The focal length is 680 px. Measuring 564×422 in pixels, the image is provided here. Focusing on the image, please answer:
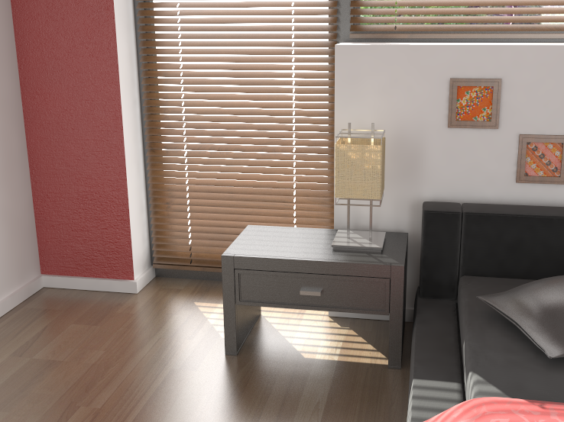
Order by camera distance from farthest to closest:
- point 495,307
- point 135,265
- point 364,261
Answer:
1. point 135,265
2. point 364,261
3. point 495,307

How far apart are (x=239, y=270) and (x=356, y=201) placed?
62 cm

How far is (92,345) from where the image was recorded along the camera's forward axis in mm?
2849

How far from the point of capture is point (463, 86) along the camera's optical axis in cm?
268

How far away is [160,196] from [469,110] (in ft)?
5.14

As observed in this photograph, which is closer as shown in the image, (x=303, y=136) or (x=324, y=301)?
(x=324, y=301)

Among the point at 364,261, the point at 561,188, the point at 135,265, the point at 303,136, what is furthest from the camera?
the point at 135,265

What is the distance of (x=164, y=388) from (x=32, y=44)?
1.70m

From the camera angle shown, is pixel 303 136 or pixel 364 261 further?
pixel 303 136

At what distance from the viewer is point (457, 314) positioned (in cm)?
268

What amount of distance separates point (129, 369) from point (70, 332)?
0.46 m

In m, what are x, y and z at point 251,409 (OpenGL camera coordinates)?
(-0.11, -0.68, -2.36)

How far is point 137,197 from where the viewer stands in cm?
335

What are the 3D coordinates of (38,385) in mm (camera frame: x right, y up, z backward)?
(-895, -643, -2549)

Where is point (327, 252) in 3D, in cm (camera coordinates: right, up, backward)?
(18, -16, -264)

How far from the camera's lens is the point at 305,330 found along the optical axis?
294 centimetres

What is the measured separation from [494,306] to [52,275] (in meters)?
2.20

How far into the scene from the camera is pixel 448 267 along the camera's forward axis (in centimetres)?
271

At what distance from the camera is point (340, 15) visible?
118 inches

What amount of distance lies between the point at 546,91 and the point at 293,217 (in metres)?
1.30

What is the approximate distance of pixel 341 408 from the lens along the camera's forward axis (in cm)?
235

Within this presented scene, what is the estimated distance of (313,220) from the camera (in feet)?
10.8

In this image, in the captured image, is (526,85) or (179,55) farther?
(179,55)
